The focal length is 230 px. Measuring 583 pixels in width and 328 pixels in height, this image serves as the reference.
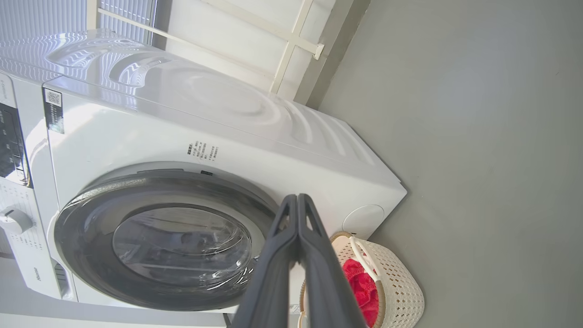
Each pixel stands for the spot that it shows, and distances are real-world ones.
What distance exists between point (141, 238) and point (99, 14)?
871 millimetres

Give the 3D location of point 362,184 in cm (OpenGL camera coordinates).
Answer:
(14.3, -4.2, -45.2)

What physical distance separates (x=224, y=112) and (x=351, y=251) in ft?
1.347

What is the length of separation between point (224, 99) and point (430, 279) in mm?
549

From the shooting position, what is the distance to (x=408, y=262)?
1.513ft

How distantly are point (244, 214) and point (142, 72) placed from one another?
35.2 cm

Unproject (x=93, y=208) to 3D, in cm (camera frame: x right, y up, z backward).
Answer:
(-31.6, -7.1, -34.9)

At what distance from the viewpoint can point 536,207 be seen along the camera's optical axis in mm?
293

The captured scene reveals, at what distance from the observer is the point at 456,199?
1.326 ft

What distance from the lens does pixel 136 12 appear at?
851 millimetres

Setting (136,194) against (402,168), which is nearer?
(136,194)

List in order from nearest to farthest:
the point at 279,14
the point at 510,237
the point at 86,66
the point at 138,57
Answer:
the point at 510,237, the point at 86,66, the point at 138,57, the point at 279,14

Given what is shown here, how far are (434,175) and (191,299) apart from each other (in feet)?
2.112

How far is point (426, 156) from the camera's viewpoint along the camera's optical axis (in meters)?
0.488

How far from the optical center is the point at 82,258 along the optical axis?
40.2 cm

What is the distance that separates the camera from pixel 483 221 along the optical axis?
1.155 feet

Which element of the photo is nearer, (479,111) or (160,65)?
(479,111)

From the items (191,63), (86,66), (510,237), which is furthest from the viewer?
(191,63)

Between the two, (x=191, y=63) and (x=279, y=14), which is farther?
(x=279, y=14)

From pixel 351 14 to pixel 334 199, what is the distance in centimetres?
79.8

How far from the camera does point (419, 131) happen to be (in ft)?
1.724

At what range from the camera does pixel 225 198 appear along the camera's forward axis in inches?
14.61

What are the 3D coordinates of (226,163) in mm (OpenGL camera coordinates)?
(-108, 0, -376)
